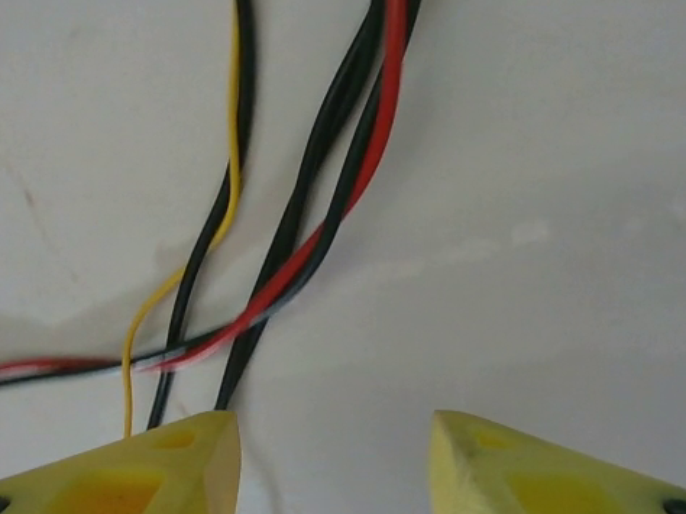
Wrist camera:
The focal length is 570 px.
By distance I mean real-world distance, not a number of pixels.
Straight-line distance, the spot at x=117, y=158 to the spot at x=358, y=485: eleven centimetres.
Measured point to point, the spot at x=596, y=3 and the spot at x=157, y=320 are thirteen centimetres apart.
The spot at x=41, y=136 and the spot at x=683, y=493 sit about fourteen centimetres from each other.
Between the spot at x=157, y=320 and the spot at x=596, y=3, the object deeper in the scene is the spot at x=157, y=320.
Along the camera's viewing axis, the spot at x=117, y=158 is thirteen centimetres out.
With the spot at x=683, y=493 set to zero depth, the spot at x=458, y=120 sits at five centimetres.
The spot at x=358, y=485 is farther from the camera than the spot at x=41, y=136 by four centimetres.
